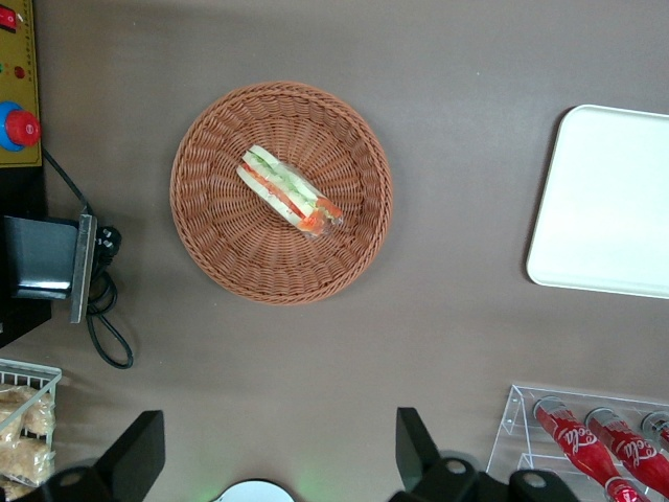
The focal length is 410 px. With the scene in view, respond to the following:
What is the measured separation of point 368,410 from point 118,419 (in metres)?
0.415

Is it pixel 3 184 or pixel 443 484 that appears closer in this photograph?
pixel 443 484

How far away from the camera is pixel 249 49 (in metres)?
0.555

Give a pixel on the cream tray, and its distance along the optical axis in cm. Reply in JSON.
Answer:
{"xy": [606, 200], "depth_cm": 60.4}

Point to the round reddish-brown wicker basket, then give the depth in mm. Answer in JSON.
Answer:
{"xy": [220, 247], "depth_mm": 580}

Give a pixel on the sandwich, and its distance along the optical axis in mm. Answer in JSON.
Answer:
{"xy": [287, 191], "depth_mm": 508}

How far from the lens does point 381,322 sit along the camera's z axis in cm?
64.2

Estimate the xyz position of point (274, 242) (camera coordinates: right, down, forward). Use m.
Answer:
(-0.092, -0.021, 0.595)

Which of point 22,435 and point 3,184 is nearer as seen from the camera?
point 3,184

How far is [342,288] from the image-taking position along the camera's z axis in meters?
0.572

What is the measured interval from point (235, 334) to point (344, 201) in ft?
0.888

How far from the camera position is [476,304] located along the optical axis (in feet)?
2.098

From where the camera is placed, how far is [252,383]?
2.163ft

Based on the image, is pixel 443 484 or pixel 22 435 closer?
pixel 443 484

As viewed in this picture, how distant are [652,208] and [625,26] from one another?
262 millimetres

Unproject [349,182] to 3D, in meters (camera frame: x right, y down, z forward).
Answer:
(0.017, -0.106, 0.580)

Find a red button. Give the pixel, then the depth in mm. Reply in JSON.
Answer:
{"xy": [16, 126], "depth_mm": 495}

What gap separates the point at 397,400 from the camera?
67.1 centimetres

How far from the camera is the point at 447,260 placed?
62.3 cm

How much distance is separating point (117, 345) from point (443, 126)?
1.978 ft

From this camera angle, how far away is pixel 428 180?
1.958 feet
